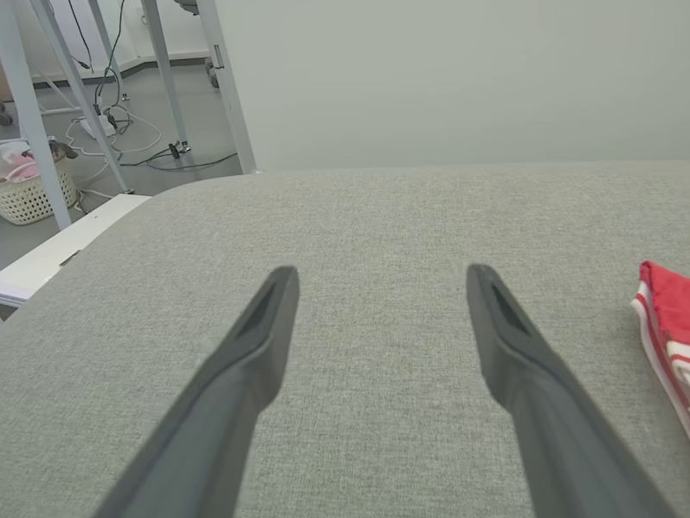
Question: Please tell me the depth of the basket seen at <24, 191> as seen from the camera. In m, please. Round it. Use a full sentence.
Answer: The range from the camera to the basket seen at <24, 191> is 1.25 meters.

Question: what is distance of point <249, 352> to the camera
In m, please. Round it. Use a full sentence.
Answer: The distance from the camera to point <249, 352> comes out to 0.08 meters.

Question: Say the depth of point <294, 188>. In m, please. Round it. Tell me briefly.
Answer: The camera is separated from point <294, 188> by 0.44 meters.

